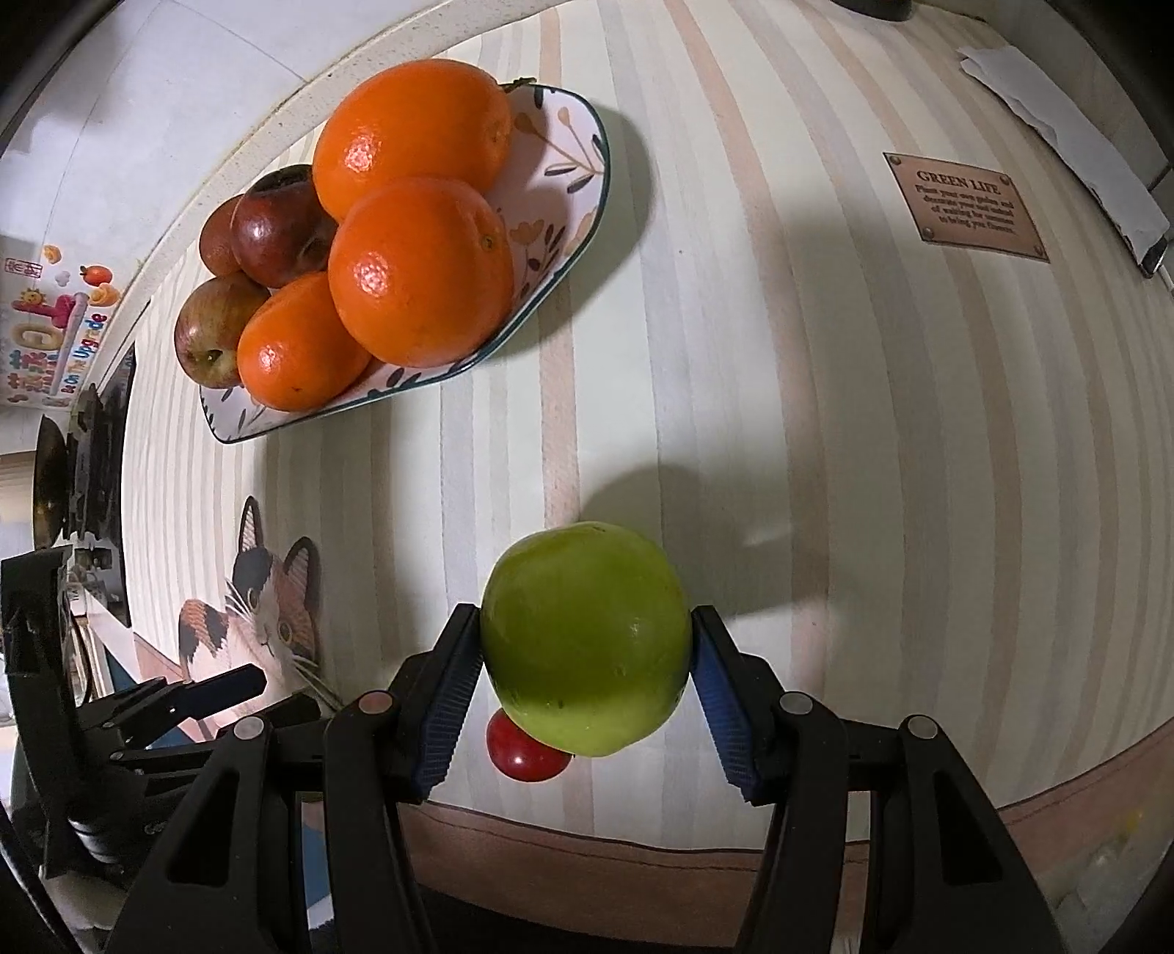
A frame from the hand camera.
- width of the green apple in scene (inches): 1.9
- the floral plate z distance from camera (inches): 6.0
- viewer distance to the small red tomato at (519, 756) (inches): 5.2
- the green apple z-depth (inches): 3.6
